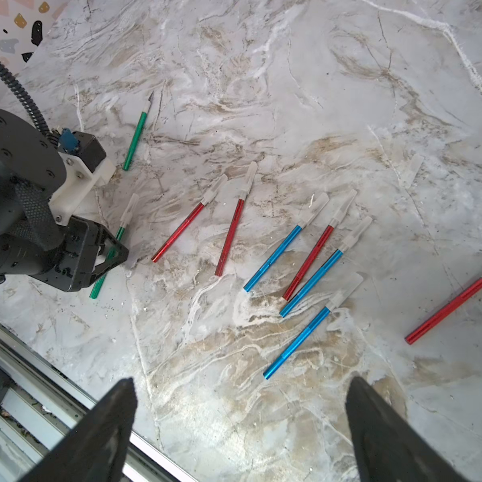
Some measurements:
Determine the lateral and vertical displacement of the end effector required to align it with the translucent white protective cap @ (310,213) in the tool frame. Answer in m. 0.078 m to the right, 0.029 m down.
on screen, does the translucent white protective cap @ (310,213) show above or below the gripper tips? Above.
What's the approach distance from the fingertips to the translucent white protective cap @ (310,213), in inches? 9.3 in.
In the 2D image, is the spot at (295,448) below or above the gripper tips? Below.
